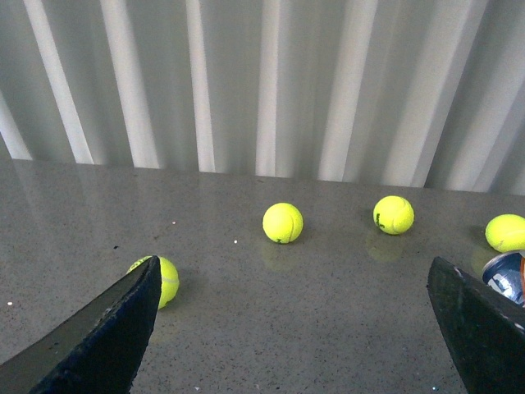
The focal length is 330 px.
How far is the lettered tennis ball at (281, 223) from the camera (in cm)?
53.9
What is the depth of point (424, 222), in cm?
64.3
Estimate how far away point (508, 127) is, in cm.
66.4
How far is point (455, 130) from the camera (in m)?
0.703
